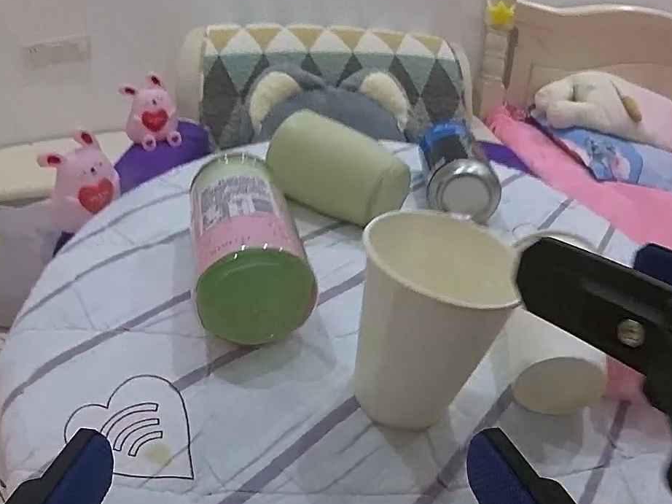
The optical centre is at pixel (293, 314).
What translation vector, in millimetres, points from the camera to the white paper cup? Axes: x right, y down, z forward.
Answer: [50, 6, 159]
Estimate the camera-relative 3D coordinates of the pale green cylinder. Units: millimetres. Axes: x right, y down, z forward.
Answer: [36, -99, 335]
